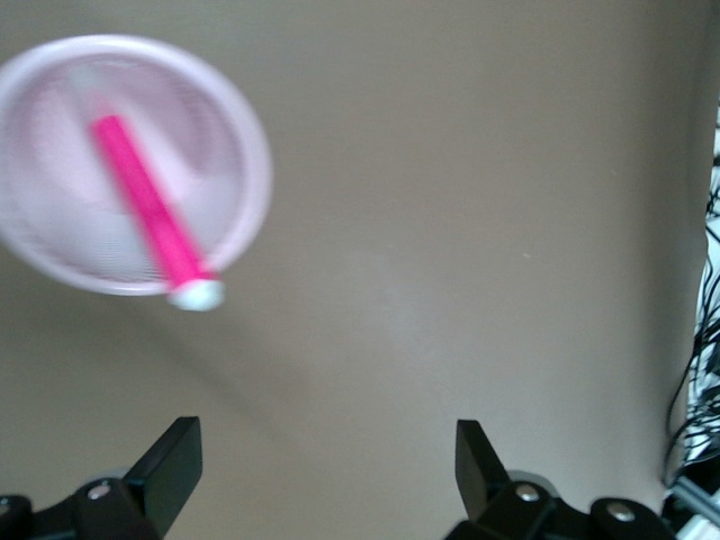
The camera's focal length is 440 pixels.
What depth would a depth sensor at the camera report for the spot at pixel (145, 51)? Write numbers in words. one hundred eighty millimetres
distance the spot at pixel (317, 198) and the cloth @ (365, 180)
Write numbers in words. not in view
the pen or the spot at pixel (645, 126) nearer to camera the pen
